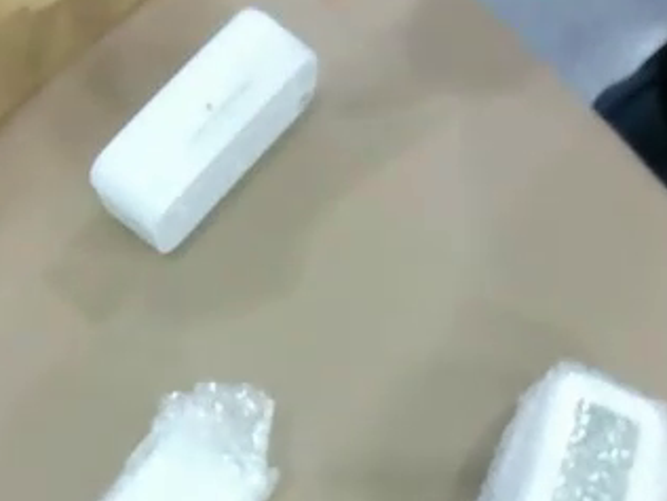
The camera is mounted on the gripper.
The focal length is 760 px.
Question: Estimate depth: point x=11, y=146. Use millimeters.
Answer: 455 millimeters

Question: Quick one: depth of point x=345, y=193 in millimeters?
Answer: 458 millimeters

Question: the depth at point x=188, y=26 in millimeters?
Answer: 487 millimeters

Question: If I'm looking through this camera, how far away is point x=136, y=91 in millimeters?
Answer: 471 millimeters

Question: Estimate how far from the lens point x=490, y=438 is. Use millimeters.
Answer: 422 millimeters

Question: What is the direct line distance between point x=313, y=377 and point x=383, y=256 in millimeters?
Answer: 81 millimeters

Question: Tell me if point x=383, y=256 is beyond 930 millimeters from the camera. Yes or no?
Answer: no

